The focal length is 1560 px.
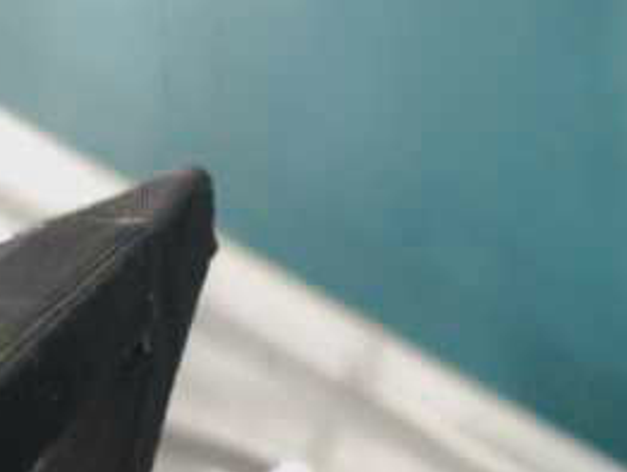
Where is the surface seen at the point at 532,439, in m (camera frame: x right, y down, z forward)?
(0.046, 0.043, 0.327)

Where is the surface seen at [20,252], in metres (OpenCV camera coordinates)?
(-0.023, 0.001, 0.128)

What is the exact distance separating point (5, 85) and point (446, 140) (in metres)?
0.102

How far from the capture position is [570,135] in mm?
361

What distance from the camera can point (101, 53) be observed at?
14.34 inches

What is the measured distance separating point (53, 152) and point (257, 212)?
0.166 ft

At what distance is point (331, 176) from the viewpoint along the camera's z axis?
359 millimetres

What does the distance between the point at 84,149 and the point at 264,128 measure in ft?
0.134

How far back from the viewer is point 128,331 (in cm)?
13.8

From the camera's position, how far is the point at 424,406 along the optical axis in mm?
328

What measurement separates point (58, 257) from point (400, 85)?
24.3cm

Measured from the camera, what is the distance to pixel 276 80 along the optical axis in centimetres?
36.3

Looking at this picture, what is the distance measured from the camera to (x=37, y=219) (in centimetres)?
32.6

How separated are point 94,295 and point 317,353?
0.673 ft

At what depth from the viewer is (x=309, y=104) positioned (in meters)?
0.362

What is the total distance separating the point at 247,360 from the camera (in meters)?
0.334

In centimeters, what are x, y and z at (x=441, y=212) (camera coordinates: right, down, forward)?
(2.9, -0.5, 35.7)
